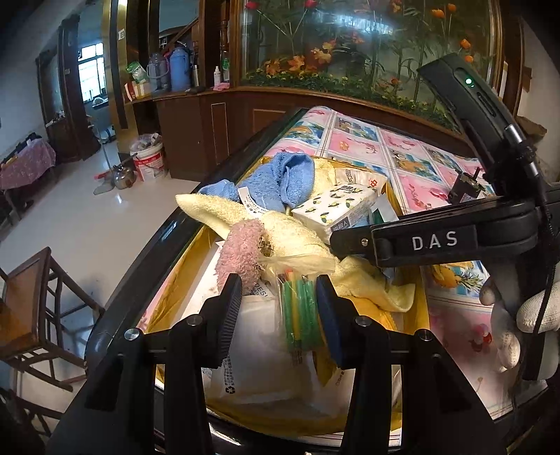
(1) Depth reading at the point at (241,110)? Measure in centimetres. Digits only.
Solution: 129.4
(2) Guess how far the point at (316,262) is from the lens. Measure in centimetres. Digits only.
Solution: 13.7
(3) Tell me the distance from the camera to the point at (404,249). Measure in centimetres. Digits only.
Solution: 9.2
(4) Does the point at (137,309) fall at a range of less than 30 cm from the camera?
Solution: Yep
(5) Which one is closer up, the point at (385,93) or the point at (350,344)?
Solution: point at (350,344)
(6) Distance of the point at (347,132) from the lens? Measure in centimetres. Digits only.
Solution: 50.1
